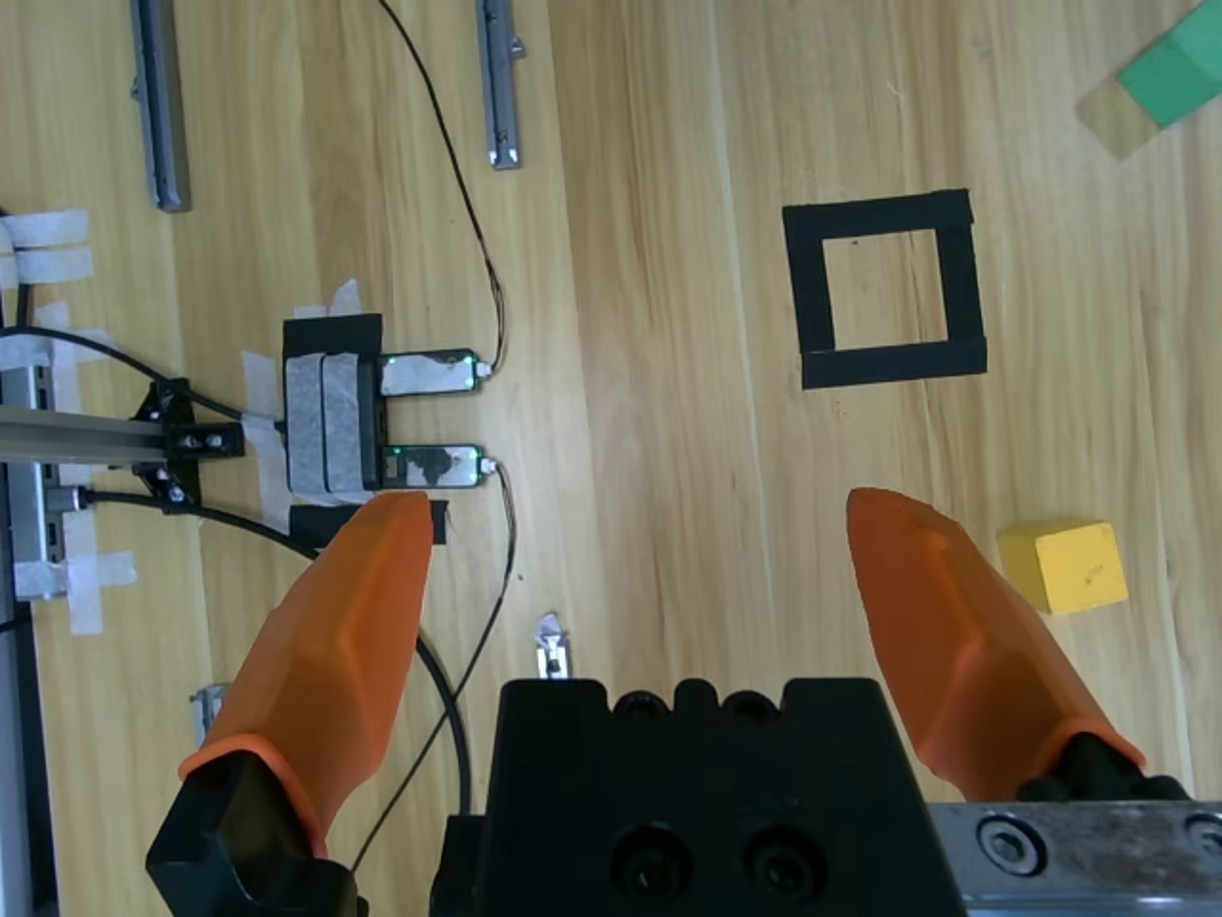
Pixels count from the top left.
range to the square at pixel (886, 358) - 41.1 cm
the square at pixel (886, 358) - width - 10.2 cm
point-to-point distance the yellow cube at pixel (1066, 566)–the square at pixel (886, 358) - 13.9 cm
